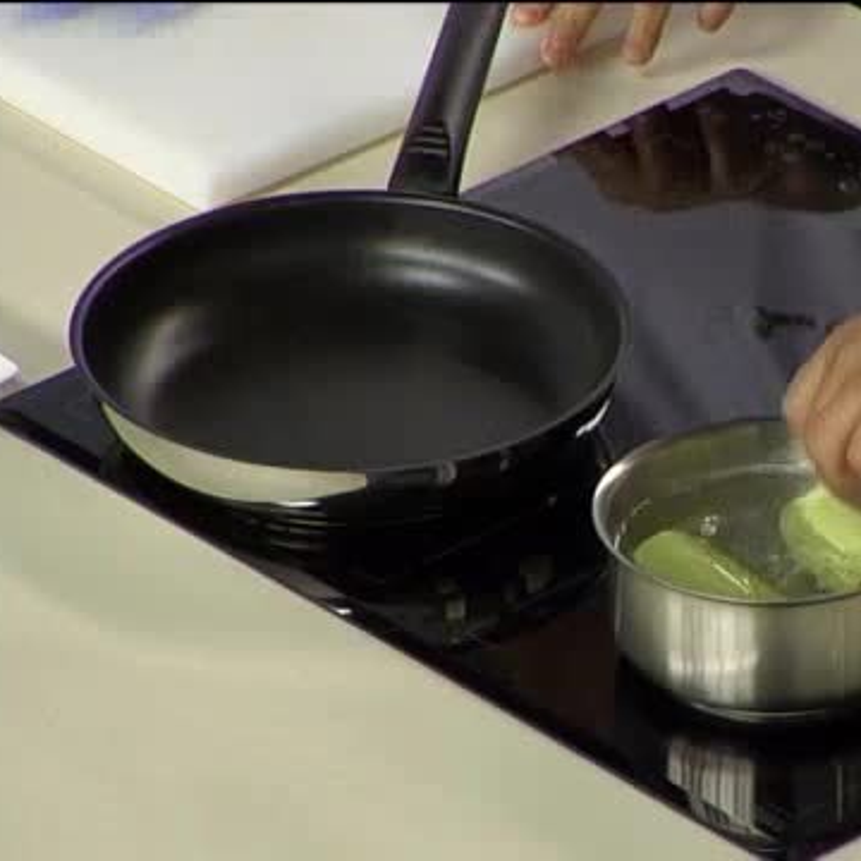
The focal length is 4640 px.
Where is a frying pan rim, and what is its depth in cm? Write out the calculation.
Location: (352, 199)
Endpoints: (75, 300), (630, 324)
Size in the image = √((630 - 75)² + (324 - 300)²) = 556 px
Real size ≈ 26.2 cm
Depth = focal length × real size / size in the image = 4640 × 26.2 / 556 = 218.6 cm
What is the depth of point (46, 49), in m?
2.44
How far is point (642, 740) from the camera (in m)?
1.99
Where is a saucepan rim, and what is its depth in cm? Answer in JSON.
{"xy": [759, 603], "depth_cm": 193.2}
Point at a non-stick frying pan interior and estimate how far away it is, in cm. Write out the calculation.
Location: (350, 333)
Endpoints: (82, 338), (623, 328)
Size in the image = √((623 - 82)² + (338 - 328)²) = 541 px
Real size ≈ 26.0 cm
Depth = focal length × real size / size in the image = 4640 × 26.0 / 541 = 223.0 cm
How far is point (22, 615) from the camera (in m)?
2.04
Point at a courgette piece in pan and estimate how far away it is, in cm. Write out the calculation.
Location: (699, 568)
Endpoints: (637, 546), (780, 596)
Size in the image = √((780 - 637)² + (596 - 546)²) = 151 px
Real size ≈ 6.6 cm
Depth = focal length × real size / size in the image = 4640 × 6.6 / 151 = 202.8 cm
